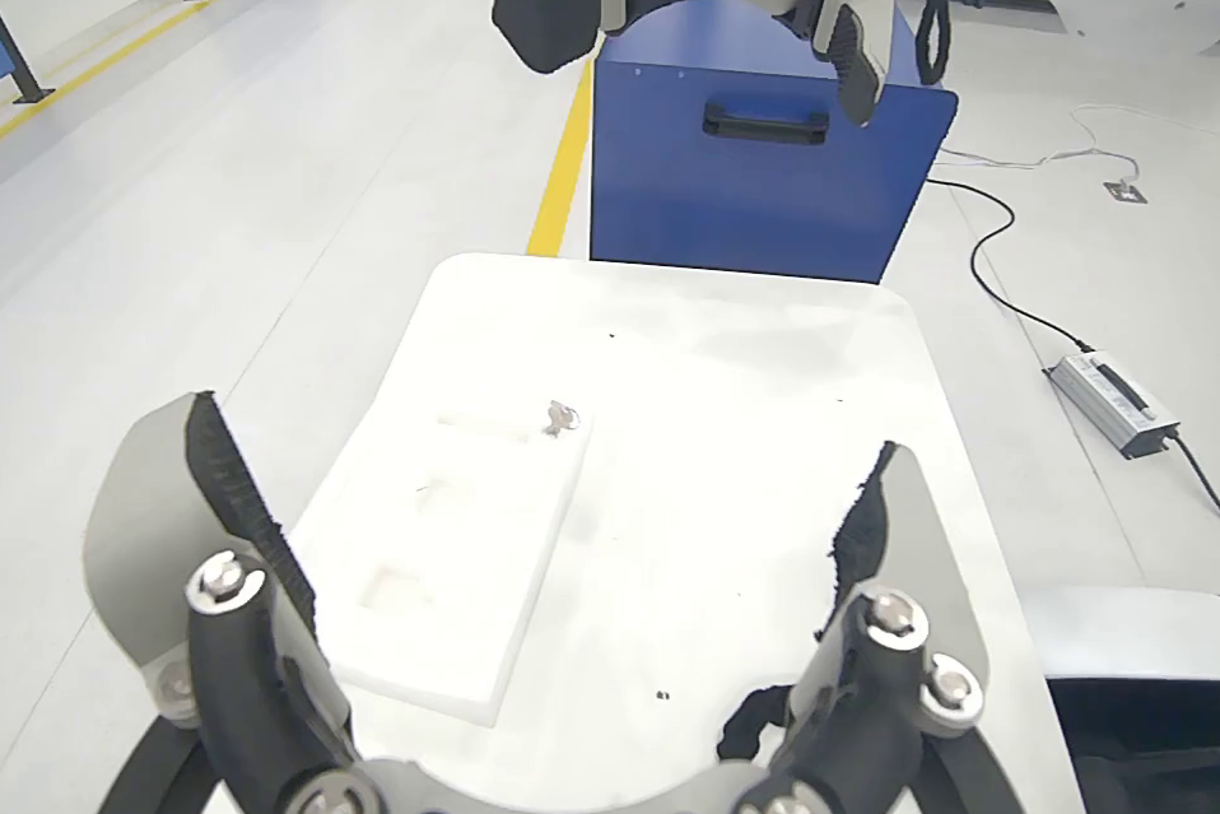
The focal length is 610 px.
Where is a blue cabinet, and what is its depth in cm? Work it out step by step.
Location: (763, 153)
Edge pixels: (593, 128), (939, 149)
Size in pixels = sqrt((939 - 593)^2 + (149 - 128)^2) = 347 px
True size: about 40.8 cm
Depth = focal length * true size / size in pixels = 610 * 40.8 / 347 = 71.7 cm
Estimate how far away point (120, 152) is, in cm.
231.3
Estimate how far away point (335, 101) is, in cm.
256.3
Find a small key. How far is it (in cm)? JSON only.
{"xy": [560, 422], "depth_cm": 57.4}
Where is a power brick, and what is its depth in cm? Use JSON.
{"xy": [1113, 401], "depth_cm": 134.9}
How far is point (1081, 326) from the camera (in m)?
1.632
